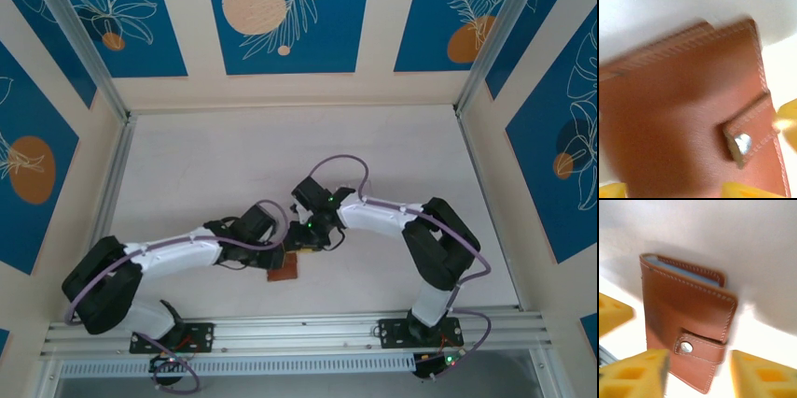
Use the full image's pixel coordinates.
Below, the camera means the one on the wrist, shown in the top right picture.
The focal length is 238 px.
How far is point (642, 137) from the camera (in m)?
0.107
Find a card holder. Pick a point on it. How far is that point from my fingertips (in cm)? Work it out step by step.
Where the fingertips would meet: at (673, 193), depth ≈ 9.4 cm
Card holder: at (681, 135), depth ≈ 11.1 cm
Forward = object depth - fingertip depth = 11.1 - 9.4 = 1.7 cm
Right of the fingertips ≈ 0.4 cm
Down from the fingertips ≈ -2.1 cm
Straight-line distance = √(forward² + right² + down²) = √(1.7² + 0.4² + (-2.1)²) = 2.7 cm
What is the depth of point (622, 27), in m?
0.105
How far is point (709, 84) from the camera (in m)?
0.110
